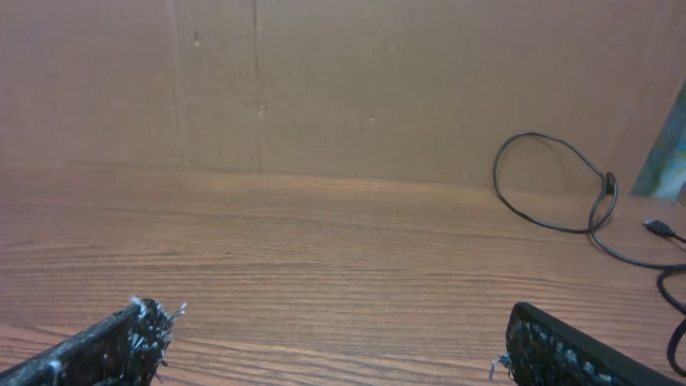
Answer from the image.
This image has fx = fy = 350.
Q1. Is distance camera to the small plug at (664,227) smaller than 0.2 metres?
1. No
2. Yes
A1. 1

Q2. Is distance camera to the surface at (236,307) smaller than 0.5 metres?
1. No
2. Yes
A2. 2

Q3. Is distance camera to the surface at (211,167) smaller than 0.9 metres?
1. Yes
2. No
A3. 1

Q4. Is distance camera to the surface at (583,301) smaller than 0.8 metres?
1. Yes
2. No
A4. 1

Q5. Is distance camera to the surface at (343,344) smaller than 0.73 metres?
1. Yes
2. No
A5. 1

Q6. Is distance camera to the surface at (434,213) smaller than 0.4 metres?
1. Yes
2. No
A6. 2

